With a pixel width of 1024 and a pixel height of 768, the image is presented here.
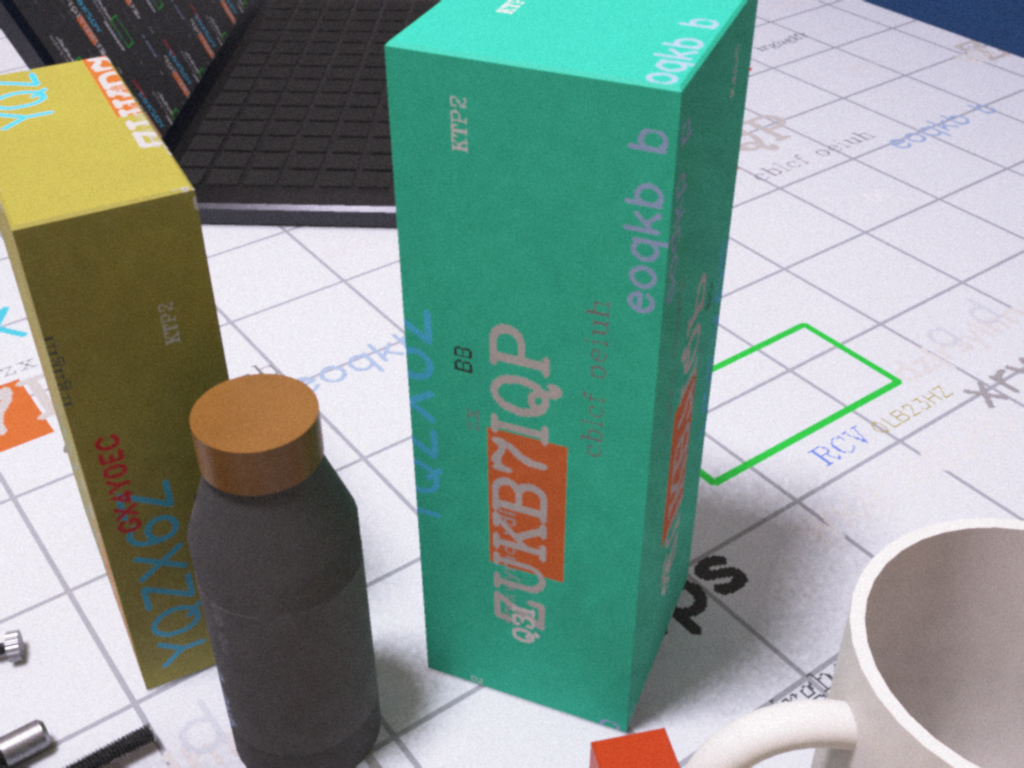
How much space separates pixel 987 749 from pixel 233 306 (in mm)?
352

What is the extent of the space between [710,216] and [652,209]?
0.045m

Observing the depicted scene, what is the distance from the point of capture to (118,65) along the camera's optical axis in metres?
0.598

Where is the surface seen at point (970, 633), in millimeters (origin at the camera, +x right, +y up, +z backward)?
(115, -63, -299)

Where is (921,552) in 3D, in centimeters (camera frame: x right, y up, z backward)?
(9.5, -3.9, -27.7)

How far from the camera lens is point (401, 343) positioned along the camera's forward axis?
0.506 m

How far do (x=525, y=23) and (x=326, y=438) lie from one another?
0.772ft

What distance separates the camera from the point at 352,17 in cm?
77.7

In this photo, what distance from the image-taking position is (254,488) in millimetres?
274

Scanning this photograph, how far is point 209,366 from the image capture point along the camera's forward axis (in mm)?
308

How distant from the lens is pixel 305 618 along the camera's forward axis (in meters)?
0.295

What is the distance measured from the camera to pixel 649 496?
295 millimetres

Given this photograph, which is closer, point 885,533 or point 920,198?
point 885,533

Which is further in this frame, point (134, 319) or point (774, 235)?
point (774, 235)

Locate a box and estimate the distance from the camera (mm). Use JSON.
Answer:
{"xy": [116, 332], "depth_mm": 290}

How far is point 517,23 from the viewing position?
0.837ft

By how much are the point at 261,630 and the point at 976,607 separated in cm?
17.6

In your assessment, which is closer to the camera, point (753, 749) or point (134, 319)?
point (753, 749)
